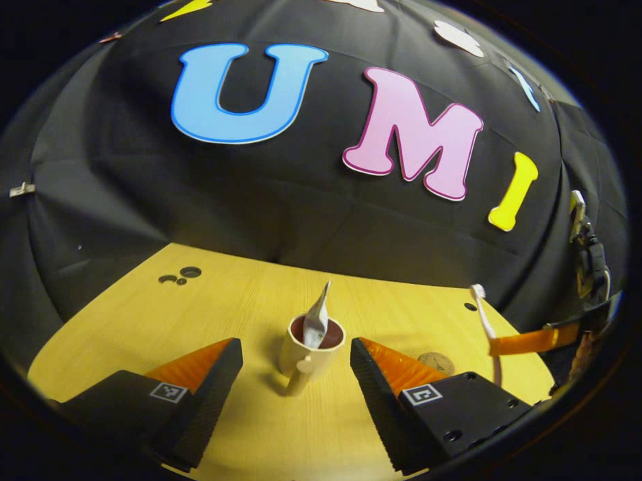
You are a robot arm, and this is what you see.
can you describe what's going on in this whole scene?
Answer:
a light-coloured cup with a pale, pointed tube-like item in it stands on a pale wooden table, between the black and orange fingers of a gripper. behind it is a black cloth backdrop with big colourful letters spelling umi. over on the right, another orange-fingered gripper is by what looks like a toothbrush.
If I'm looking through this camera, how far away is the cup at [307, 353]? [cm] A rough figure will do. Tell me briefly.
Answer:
Somewhere near 22 cm.
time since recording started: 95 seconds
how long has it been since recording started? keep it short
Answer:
95 seconds
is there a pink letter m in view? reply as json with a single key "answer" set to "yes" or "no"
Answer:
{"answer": "yes"}
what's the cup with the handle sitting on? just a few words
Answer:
the pale wooden table
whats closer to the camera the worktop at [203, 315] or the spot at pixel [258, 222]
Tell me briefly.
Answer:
The worktop at [203, 315] is closer.
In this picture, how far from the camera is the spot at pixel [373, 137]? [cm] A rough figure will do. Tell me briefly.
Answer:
Around 41 cm.
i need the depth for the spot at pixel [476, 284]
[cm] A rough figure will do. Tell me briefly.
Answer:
I'd estimate 69 cm.
